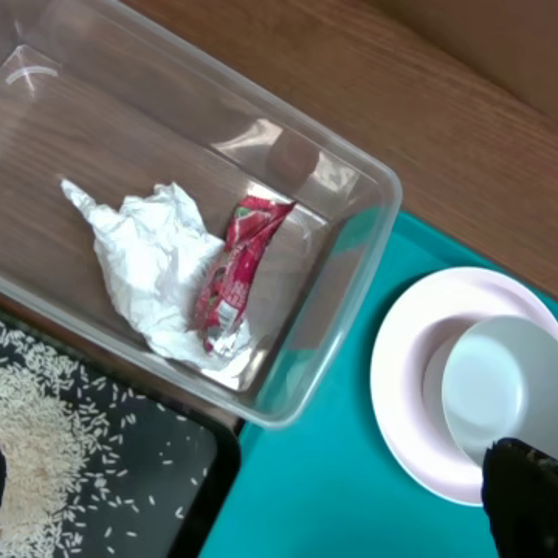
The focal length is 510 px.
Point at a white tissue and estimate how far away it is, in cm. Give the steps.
Position in the image: (157, 248)
Edge pixels: (112, 300), (216, 255)
Apparent span = sqrt((216 - 112)**2 + (300 - 255)**2) = 113 px
Real span ~ 8.1 cm
Distance = focal length * real span / apparent span = 510 * 8.1 / 113 = 36.6 cm
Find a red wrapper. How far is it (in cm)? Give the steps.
Position in the image: (261, 214)
Edge pixels: (216, 262), (253, 278)
Apparent span = sqrt((253 - 216)**2 + (278 - 262)**2) = 40 px
Real span ~ 2.9 cm
Distance = focal length * real span / apparent span = 510 * 2.9 / 40 = 37.0 cm
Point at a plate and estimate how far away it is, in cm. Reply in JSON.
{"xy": [464, 295], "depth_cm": 42.0}
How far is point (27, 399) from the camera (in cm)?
35.2
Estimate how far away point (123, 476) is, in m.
0.357
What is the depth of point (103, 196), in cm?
38.6
